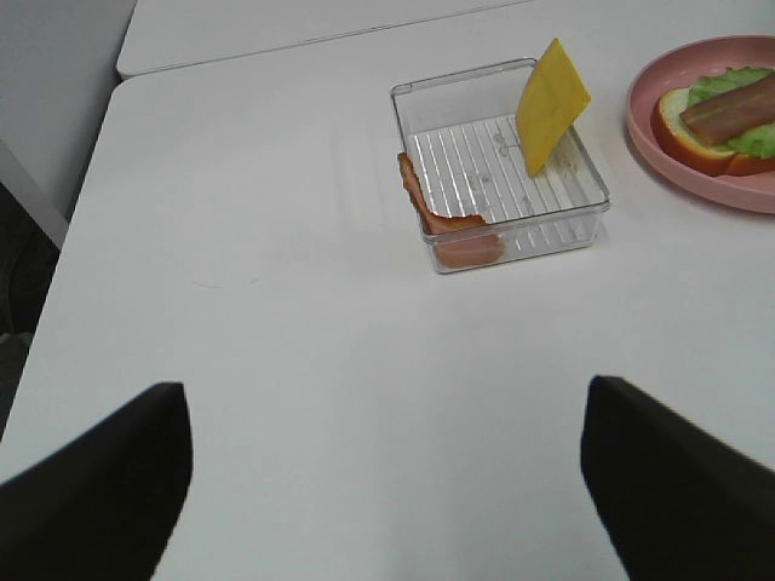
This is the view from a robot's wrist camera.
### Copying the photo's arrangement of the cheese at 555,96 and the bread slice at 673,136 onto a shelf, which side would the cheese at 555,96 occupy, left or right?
left

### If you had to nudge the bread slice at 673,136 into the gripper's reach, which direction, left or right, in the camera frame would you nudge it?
left

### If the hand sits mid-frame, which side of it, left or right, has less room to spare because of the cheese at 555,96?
right

